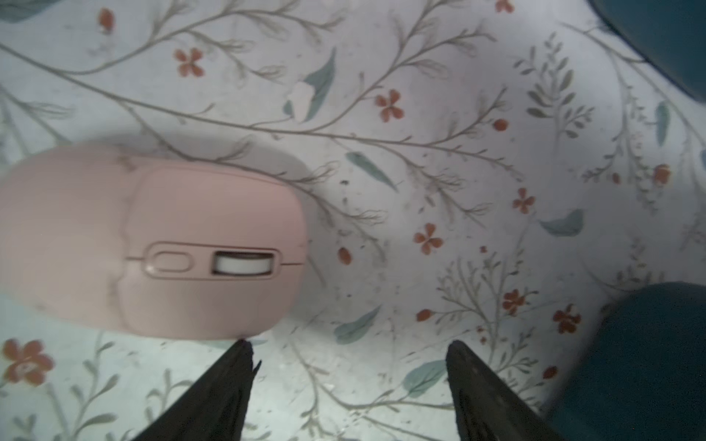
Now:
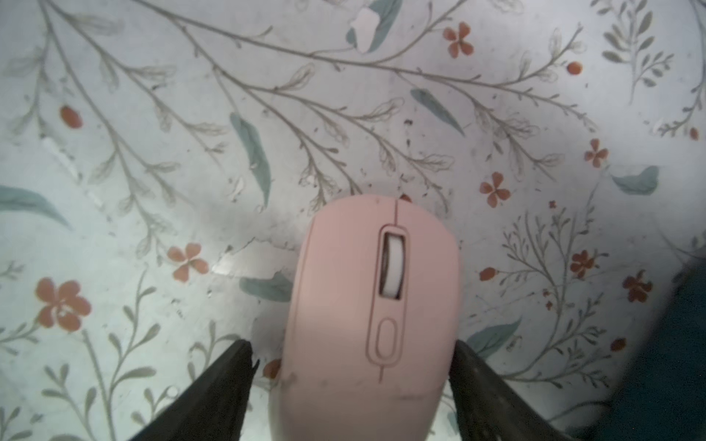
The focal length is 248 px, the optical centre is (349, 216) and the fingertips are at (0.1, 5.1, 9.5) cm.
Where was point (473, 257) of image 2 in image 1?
[409, 300]
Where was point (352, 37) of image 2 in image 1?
[289, 109]
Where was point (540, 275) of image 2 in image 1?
[474, 314]
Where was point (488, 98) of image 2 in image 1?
[419, 157]
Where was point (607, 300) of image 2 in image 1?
[538, 332]
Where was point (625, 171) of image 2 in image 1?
[551, 215]
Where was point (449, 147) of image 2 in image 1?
[383, 202]
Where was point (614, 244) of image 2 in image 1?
[543, 282]
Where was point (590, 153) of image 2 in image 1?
[518, 201]
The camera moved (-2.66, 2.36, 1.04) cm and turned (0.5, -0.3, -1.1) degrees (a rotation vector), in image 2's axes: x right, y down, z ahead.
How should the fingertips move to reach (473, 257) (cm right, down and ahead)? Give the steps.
Match in image 1: (409, 300)
Lens distortion: small
With the camera's turn undone = (409, 300) rotated by (-0.5, 0.3, 1.1) degrees = (409, 304)
Shift in x = 409 - 473 = -64 px
Pixels from centre = 409 - 349 = 60 px
Depth = (focal length * move right - pixels from centre * move ahead) / shift = (248 * (-2.66) - 60 * 1.04) / (-64) = (-659.68 - 62.4) / (-64) = -722.08 / (-64) = 11.3 cm
Right of the camera: about 5.6 cm
Down from the camera: about 1.7 cm
Offset = (right, down, depth) - fingertips = (5.6, 1.7, 11.3) - (0.1, 5.1, 9.5) = (5.5, -3.4, 1.8) cm
Between the fingers? no
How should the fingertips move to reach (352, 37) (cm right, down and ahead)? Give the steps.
Match in image 1: (289, 109)
Lens distortion: small
With the camera's turn undone = (289, 109) rotated by (-0.5, 0.3, 1.1) degrees = (293, 111)
Shift in y = 111 - 37 = 74 px
Pixels from centre = 111 - 216 = -105 px
Depth = (focal length * move down - pixels from centre * move ahead) / shift = (248 * 2.36 - (-105) * 1.04) / 74 = (585.28 - (-109.2)) / 74 = 694.48 / 74 = 9.4 cm
Right of the camera: about 0.1 cm
Down from the camera: about -6.3 cm
Offset = (right, down, depth) - fingertips = (0.1, -6.3, 9.4) - (0.1, 5.1, 9.5) = (0.0, -11.4, -0.1) cm
Between the fingers? no
